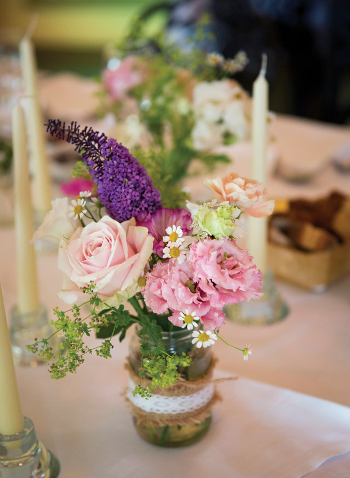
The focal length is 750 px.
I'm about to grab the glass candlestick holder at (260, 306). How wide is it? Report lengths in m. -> 0.068 m
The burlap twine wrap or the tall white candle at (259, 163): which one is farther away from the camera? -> the tall white candle
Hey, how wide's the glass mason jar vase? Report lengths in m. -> 0.080 m
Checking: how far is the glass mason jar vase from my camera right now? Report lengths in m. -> 0.679 m
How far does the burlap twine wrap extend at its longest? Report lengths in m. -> 0.100 m
